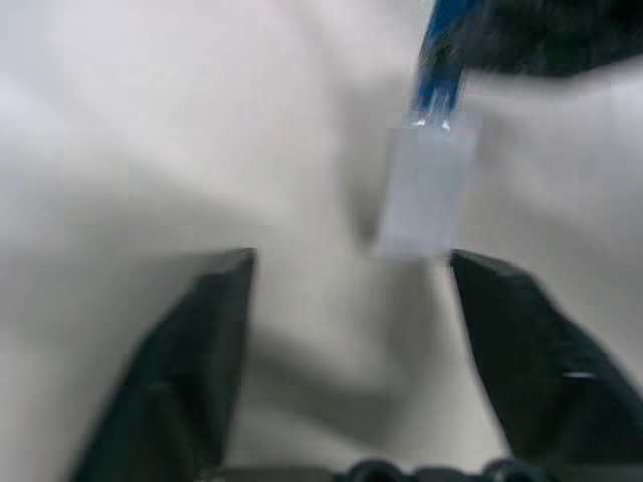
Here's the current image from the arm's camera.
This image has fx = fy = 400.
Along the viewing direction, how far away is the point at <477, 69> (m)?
0.097 metres

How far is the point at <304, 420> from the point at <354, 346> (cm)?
2.2 centimetres

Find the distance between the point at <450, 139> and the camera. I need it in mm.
101 millimetres

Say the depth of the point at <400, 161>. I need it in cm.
10.4 centimetres

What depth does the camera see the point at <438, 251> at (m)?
0.112 metres

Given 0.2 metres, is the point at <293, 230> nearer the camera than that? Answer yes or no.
yes

